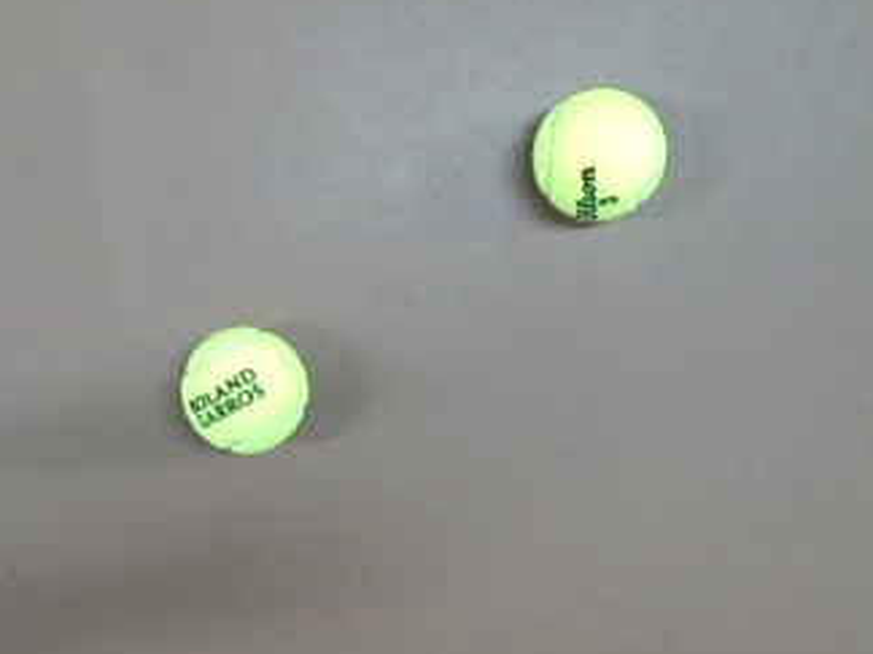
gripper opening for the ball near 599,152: 6.6 centimetres
